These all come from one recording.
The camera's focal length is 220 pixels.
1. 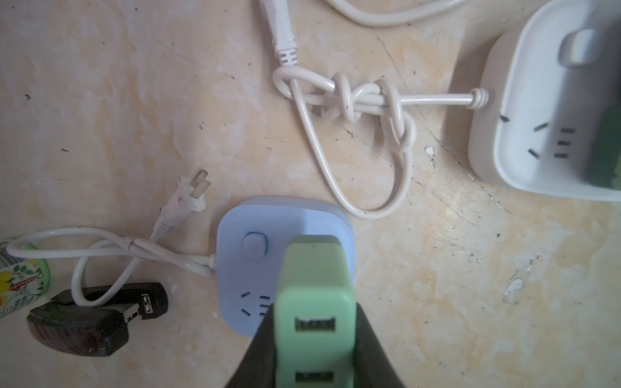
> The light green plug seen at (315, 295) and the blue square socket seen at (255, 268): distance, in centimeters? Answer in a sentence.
Taking depth into account, the light green plug seen at (315, 295) and the blue square socket seen at (255, 268) are 10.0 cm apart.
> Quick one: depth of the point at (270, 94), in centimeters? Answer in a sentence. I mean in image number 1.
The distance between the lens and the point at (270, 94) is 16.2 cm.
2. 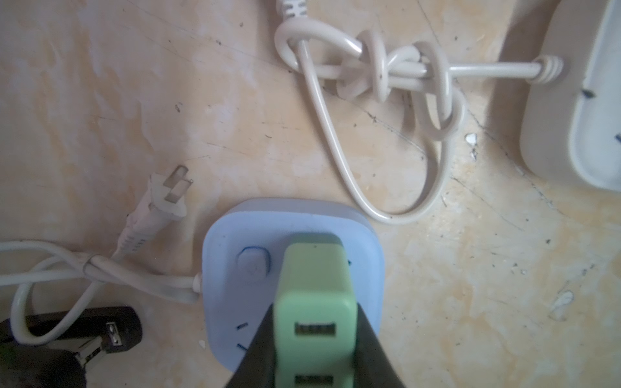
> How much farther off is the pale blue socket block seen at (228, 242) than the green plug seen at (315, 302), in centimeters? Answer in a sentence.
Along the optical axis, the pale blue socket block seen at (228, 242) is offset behind the green plug seen at (315, 302) by 4.9 cm.
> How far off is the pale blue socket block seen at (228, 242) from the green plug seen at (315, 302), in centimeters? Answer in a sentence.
The green plug seen at (315, 302) and the pale blue socket block seen at (228, 242) sit about 6.7 cm from each other.
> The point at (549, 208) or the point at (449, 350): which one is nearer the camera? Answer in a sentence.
Comparing the point at (549, 208) with the point at (449, 350), the nearer to the camera is the point at (549, 208).
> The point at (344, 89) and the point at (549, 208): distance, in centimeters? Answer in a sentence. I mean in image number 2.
Between the point at (344, 89) and the point at (549, 208), the distance is 14.0 cm.
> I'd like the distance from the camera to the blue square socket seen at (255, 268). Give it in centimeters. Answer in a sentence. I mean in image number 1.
The estimated depth of the blue square socket seen at (255, 268) from the camera is 15.4 cm.
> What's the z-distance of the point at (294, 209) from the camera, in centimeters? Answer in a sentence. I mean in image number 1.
The distance between the camera and the point at (294, 209) comes out to 14.4 cm.
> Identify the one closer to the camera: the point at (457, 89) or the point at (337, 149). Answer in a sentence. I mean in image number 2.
Of the point at (457, 89) and the point at (337, 149), the shallower in depth is the point at (457, 89).
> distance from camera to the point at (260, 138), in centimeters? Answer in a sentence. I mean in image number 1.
The range from the camera to the point at (260, 138) is 16.8 cm.
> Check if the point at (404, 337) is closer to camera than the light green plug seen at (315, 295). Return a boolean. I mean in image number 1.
False
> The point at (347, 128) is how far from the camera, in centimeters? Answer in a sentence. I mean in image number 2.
The estimated depth of the point at (347, 128) from the camera is 12.8 cm.
